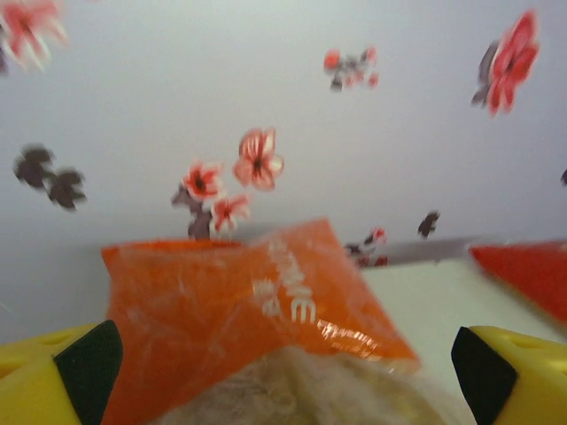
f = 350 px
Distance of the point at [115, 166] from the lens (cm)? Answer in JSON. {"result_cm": 34.2}
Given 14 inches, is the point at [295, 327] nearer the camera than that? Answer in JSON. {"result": true}
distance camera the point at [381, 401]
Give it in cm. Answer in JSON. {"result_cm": 15.5}
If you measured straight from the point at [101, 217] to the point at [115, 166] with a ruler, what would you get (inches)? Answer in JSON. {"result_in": 2.2}
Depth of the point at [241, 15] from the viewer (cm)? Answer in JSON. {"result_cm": 32.3}
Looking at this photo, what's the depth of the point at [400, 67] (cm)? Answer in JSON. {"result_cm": 39.3}
